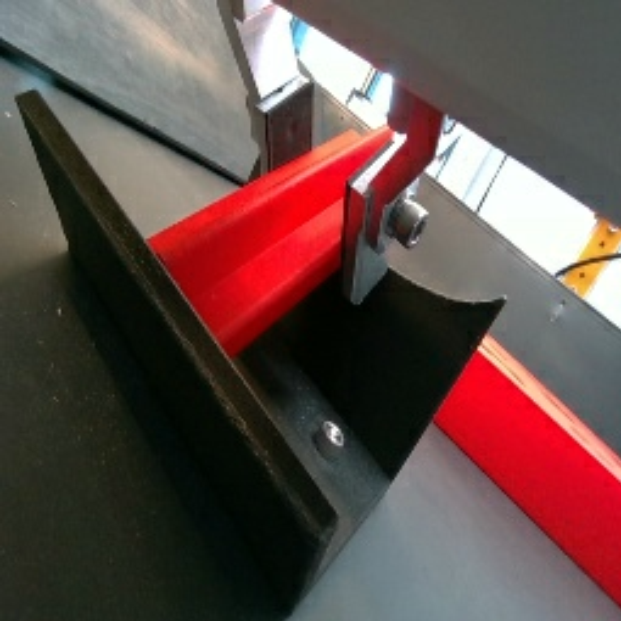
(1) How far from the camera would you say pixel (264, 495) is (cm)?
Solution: 7.2cm.
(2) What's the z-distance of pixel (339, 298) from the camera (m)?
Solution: 0.162m.
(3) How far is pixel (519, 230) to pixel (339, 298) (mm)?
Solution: 2488mm.
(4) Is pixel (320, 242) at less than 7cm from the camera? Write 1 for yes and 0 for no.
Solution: 0
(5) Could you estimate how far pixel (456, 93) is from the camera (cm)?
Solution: 6.2cm.
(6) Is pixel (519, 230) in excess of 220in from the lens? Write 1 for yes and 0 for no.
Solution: 0
